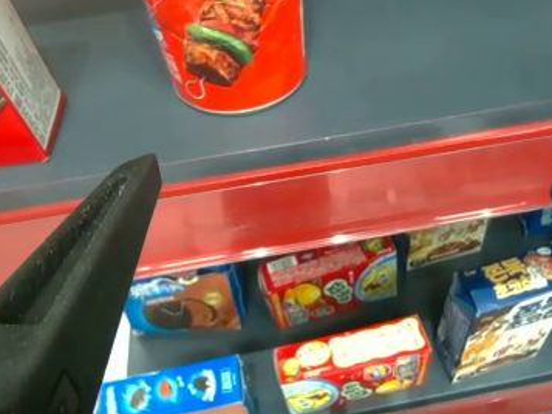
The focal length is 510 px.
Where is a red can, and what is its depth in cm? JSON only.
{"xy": [215, 6], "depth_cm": 19.7}
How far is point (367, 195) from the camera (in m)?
0.215
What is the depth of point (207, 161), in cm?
21.5
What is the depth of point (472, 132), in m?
0.223
